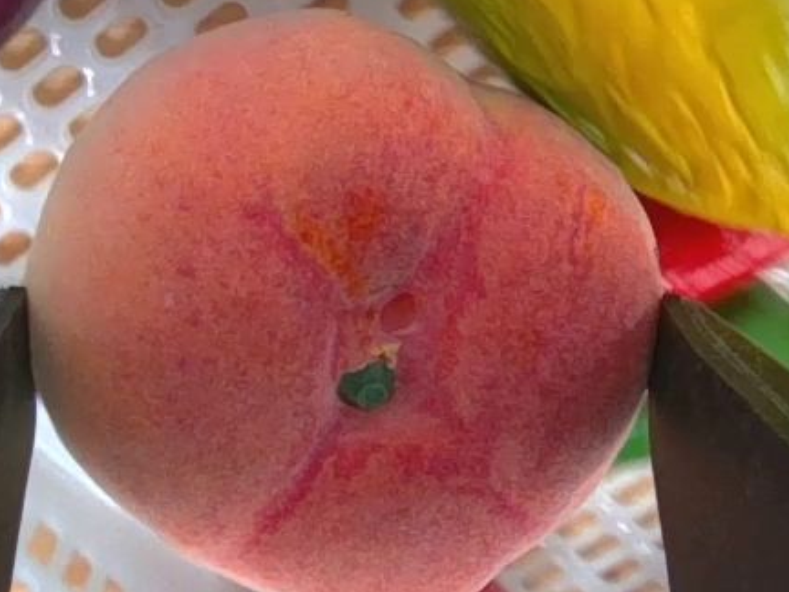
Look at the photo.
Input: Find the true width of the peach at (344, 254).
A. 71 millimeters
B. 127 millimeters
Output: A
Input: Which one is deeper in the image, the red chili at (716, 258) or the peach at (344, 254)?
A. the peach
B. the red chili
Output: B
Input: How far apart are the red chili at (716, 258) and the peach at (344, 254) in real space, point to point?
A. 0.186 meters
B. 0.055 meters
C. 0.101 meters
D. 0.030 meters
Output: C
